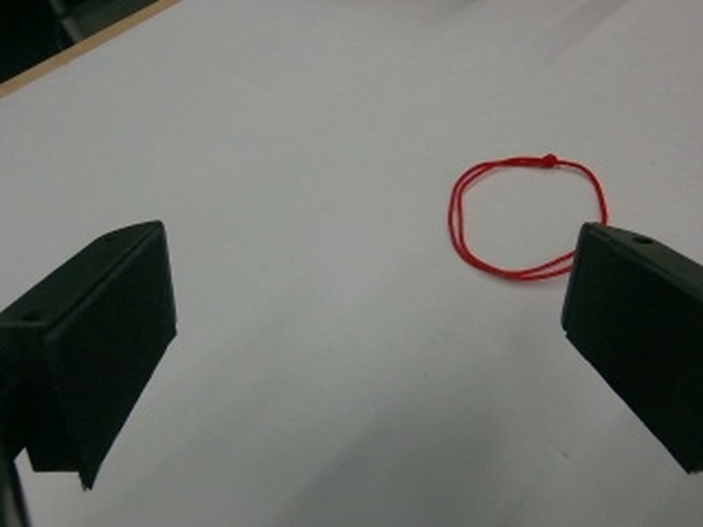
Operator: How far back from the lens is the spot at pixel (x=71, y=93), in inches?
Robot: 12.3 in
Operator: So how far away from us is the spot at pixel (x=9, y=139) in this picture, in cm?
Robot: 28.9 cm
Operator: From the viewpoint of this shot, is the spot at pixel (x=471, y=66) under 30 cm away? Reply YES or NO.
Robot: YES
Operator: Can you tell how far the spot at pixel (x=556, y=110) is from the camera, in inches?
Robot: 7.7 in
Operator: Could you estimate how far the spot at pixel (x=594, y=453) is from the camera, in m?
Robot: 0.113 m
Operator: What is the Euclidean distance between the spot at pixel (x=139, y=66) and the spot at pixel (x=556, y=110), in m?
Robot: 0.266 m
